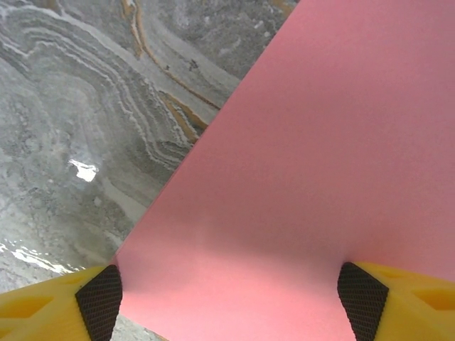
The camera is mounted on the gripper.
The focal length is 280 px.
> Shift the hand to face the salmon-pink paper sheet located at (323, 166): how much over and up or down? I need it in centimeters. Count left and up as positive.
[-2.6, 3.9]
> Depth of the salmon-pink paper sheet from the viewer? I need it in centimeters.
8.0
